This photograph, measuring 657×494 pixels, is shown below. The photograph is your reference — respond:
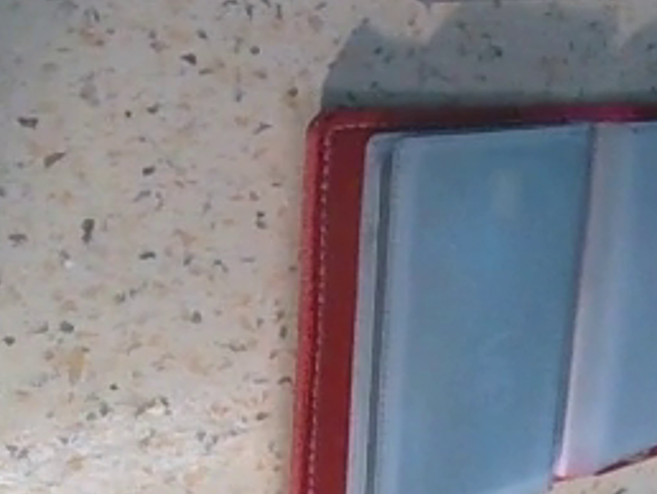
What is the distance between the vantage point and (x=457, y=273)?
21.8cm

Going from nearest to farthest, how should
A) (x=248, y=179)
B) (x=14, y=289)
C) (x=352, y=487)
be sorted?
(x=14, y=289)
(x=248, y=179)
(x=352, y=487)

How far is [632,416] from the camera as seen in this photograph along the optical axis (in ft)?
0.890

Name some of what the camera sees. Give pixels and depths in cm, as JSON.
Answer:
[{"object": "open card holder", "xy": [533, 311], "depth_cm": 23.5}]

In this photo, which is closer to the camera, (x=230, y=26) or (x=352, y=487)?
(x=230, y=26)

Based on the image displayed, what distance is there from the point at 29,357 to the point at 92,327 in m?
0.012

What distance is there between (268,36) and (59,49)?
0.040 metres

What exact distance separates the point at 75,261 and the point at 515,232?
0.099 meters

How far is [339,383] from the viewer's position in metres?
0.211

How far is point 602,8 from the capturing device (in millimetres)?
239

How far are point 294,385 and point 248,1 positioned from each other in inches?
3.17

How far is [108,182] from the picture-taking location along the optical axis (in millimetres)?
179

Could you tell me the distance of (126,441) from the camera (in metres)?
0.193

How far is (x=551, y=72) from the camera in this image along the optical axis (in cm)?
23.5

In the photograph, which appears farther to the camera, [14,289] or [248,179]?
[248,179]

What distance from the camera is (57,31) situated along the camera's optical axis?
6.60 inches

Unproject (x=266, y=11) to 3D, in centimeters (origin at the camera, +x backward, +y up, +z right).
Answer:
(-18.8, 4.4, -1.1)

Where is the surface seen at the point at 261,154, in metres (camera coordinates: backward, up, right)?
(-0.195, 0.018, -0.013)
